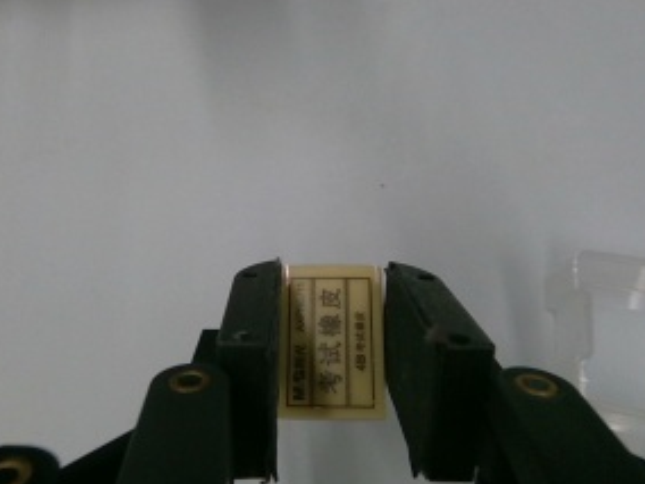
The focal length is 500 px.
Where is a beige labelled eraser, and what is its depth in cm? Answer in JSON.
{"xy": [332, 298], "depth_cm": 8.9}
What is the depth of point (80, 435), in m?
0.147
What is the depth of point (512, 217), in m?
0.164
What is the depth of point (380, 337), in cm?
8.7
